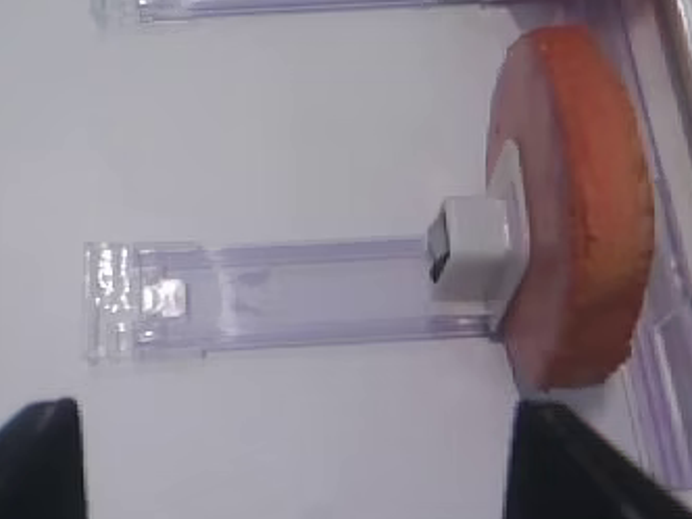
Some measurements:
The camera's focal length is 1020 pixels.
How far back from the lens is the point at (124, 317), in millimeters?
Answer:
The camera is 317 mm from the point at (124, 317).
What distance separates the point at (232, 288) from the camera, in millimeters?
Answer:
The depth is 323 mm.
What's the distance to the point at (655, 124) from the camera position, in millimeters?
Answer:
The point at (655, 124) sits about 354 mm away.
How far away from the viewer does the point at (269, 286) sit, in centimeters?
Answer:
It's 32.4 cm away.
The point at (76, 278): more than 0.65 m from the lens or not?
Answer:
no
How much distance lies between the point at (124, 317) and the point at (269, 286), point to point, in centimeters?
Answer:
Roughly 4.7 cm in a straight line.
